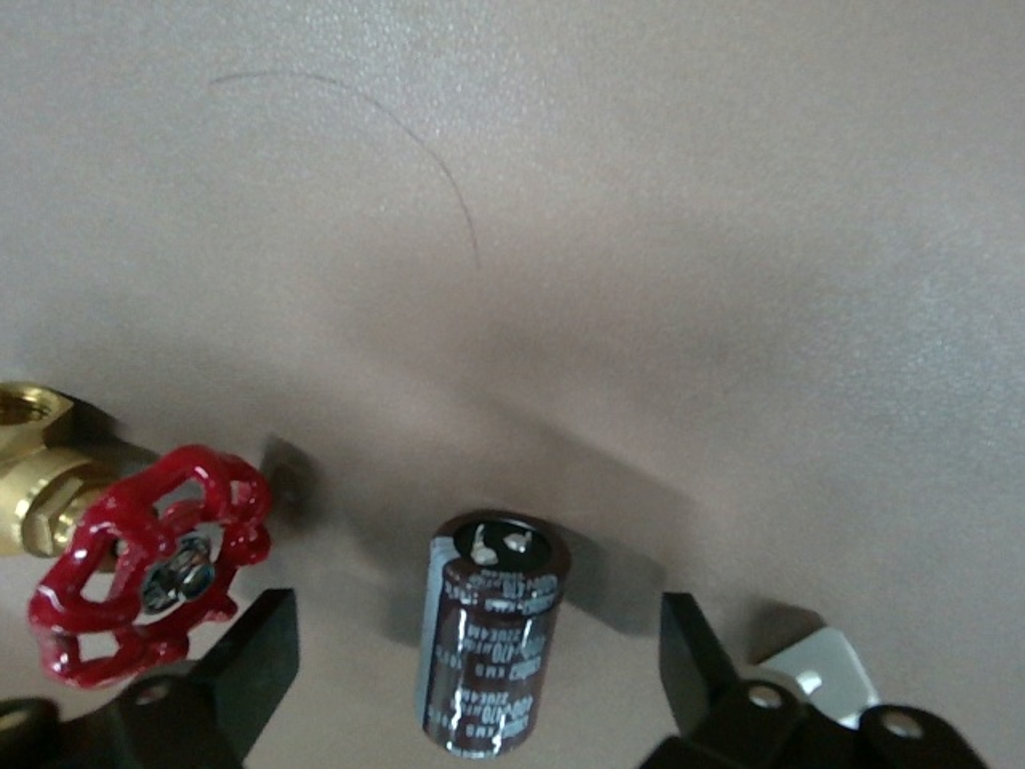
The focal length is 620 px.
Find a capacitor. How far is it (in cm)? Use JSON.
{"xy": [489, 635], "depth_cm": 12.5}
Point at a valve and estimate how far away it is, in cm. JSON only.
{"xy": [152, 553], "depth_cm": 11.3}
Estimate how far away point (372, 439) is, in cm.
14.6
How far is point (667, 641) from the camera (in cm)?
14.4
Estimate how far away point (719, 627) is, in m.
0.153
